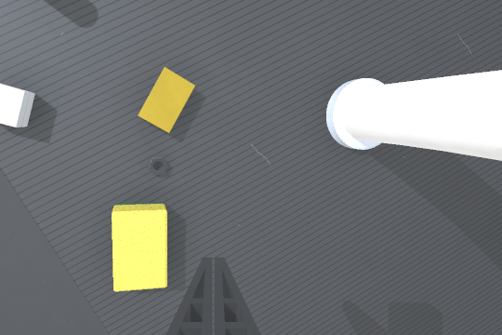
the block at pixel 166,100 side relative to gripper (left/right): left
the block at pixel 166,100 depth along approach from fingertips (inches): 11
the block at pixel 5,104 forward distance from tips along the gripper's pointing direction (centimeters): 23
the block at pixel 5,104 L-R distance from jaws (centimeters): left 20
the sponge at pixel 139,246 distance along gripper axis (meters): 0.25
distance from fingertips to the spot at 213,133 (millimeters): 314
